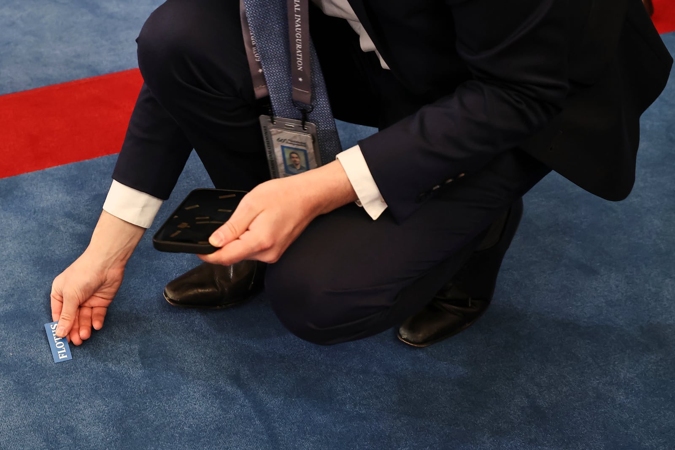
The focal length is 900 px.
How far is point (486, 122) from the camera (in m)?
1.031
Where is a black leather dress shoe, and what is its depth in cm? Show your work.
Pixel: (464, 288)
Edge pixels: (418, 345), (521, 199)
Apparent size = √((521 - 418)² + (345 - 199)²) = 179 px
True size ≈ 26.1 cm
Depth = focal length × true size / apparent size = 900 × 26.1 / 179 = 131.2 cm
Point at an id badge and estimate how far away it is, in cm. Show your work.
Pixel: (290, 146)
Edge pixels: (266, 115), (308, 169)
Apparent size = √((308 - 266)² + (169 - 115)²) = 68 px
True size ≈ 9.2 cm
Depth = focal length × true size / apparent size = 900 × 9.2 / 68 = 121.8 cm
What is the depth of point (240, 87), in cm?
118.6
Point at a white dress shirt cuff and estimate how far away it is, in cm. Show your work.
Pixel: (363, 181)
Edge pixels: (347, 149), (379, 216)
Apparent size = √((379 - 347)² + (216 - 149)²) = 74 px
True size ≈ 8.8 cm
Depth = focal length × true size / apparent size = 900 × 8.8 / 74 = 107.0 cm
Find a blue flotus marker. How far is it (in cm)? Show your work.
Pixel: (57, 343)
Edge pixels: (49, 323), (65, 360)
Apparent size = √((65 - 49)² + (360 - 323)²) = 40 px
True size ≈ 5.7 cm
Depth = focal length × true size / apparent size = 900 × 5.7 / 40 = 128.2 cm
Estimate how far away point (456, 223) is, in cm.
113.7
